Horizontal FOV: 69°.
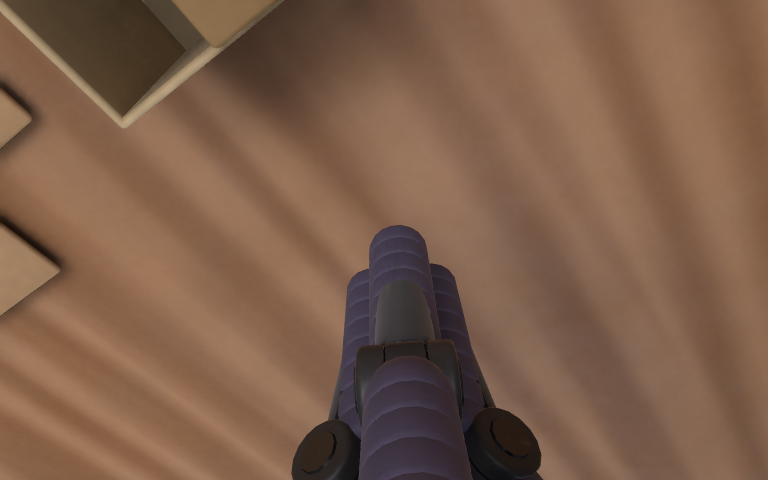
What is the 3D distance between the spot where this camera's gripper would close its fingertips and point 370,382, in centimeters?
5.1

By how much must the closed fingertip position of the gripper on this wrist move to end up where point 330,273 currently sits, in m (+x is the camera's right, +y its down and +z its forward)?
(-0.027, 0.000, 0.102)

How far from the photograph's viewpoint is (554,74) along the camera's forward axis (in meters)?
0.189

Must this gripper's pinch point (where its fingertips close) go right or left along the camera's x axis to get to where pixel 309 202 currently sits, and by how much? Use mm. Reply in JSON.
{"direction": "left", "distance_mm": 33}

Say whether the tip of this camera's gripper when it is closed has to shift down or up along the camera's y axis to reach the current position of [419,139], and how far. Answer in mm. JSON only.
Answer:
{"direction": "up", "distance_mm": 50}

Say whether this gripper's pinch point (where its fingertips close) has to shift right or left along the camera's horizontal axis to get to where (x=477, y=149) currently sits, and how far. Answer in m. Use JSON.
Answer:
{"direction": "right", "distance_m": 0.030}

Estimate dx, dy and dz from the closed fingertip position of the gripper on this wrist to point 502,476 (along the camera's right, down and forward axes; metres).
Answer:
(0.016, 0.026, -0.038)

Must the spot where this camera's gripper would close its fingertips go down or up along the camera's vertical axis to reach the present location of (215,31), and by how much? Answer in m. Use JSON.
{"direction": "up", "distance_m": 0.058}

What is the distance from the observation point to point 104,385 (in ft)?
0.882

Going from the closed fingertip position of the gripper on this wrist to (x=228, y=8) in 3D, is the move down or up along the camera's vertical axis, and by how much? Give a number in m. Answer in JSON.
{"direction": "up", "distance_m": 0.062}

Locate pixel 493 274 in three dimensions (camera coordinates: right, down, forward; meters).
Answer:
(0.046, 0.015, 0.237)

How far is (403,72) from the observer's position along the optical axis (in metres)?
0.187

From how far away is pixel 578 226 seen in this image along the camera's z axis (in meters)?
0.224

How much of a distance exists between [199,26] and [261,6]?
1.4 centimetres

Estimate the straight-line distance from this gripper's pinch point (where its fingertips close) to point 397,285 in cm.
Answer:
2.2

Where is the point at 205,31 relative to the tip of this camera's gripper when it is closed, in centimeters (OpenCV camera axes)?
(-4.2, -5.8, -1.4)

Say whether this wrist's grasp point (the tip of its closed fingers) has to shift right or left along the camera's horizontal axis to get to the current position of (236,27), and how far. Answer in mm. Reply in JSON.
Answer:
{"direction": "left", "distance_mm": 35}

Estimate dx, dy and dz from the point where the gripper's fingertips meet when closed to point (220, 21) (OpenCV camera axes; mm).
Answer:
(-39, -60, -15)
